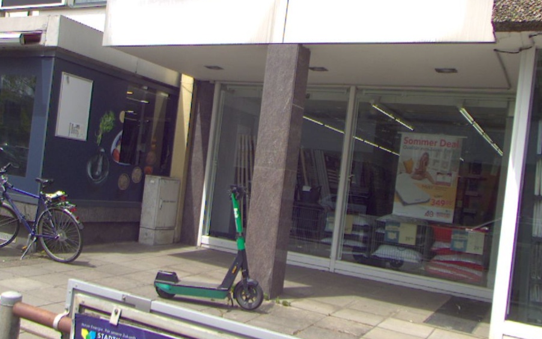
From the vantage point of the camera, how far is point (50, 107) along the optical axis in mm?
7834

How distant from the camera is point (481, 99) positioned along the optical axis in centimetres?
883

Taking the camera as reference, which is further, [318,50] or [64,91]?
[64,91]

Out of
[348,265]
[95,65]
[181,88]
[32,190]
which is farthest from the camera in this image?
[181,88]

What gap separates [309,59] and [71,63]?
3.39 m

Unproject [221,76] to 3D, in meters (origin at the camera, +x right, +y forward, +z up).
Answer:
(-0.82, 9.64, 1.46)

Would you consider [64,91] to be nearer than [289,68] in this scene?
No

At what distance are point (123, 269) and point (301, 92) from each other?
3.14 meters

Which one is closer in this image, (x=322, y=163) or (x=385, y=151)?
(x=322, y=163)

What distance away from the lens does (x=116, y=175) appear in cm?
924

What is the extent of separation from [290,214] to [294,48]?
6.04ft

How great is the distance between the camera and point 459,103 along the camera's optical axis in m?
9.25

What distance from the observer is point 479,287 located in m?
8.42

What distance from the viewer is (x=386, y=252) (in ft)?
30.3

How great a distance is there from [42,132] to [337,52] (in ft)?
13.3

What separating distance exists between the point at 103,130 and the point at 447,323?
5397 millimetres

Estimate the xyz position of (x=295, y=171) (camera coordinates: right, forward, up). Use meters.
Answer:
(0.27, 7.05, -0.02)

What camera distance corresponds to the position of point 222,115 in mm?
10330

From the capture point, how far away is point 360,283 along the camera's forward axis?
8.66m

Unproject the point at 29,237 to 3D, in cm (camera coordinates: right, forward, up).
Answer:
(-318, 750, -86)

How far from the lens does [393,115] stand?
34.3 ft

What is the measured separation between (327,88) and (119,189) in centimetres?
365

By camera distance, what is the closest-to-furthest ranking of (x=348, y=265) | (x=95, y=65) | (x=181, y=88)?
(x=95, y=65), (x=348, y=265), (x=181, y=88)
